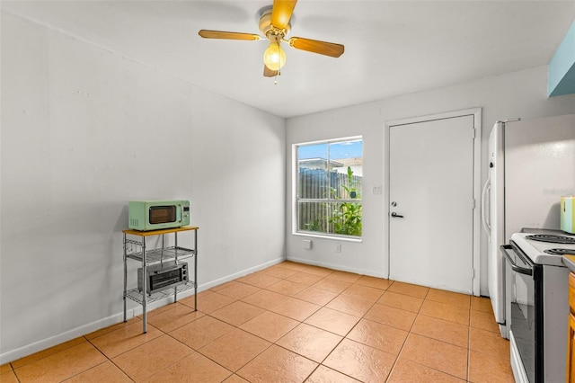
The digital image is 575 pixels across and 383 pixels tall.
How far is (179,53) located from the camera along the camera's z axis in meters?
2.50

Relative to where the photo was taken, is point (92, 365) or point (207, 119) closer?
point (92, 365)

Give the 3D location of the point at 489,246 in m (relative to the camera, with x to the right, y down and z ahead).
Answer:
(2.11, 0.58, 2.87)

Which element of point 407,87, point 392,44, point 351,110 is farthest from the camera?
point 351,110

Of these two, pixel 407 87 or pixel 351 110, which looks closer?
pixel 407 87

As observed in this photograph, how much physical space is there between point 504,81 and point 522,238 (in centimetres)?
201

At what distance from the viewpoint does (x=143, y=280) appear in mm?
2371

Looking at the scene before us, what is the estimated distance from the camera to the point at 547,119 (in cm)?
213

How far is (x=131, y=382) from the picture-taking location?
1.75 meters

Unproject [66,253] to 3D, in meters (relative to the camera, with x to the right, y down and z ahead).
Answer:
(-1.79, 0.50, 2.23)

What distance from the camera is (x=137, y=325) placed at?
2.50 metres

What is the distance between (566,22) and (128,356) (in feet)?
13.3

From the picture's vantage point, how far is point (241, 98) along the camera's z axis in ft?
12.1

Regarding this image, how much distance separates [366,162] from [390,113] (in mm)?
708

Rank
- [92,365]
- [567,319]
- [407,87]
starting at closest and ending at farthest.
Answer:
1. [567,319]
2. [92,365]
3. [407,87]

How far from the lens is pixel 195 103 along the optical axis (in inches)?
127

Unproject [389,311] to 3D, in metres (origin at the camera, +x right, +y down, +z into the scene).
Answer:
(1.02, 1.20, 2.74)

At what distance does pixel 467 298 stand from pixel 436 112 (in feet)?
7.11

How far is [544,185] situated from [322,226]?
2.85 m

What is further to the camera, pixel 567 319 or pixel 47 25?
pixel 47 25

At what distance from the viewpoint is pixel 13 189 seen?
1.97 meters

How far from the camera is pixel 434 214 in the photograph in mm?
3352

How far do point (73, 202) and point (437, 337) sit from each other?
3.20 meters
